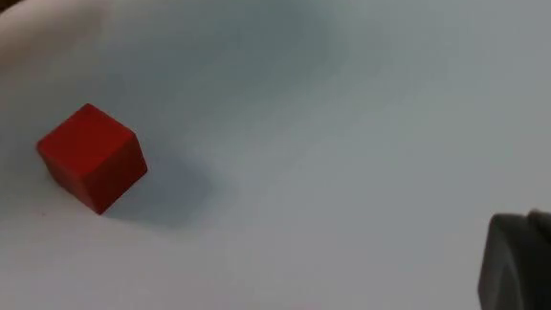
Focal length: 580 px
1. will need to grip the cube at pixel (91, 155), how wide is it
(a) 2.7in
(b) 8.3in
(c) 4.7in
a
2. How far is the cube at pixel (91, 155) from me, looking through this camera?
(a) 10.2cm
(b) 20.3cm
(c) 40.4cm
c
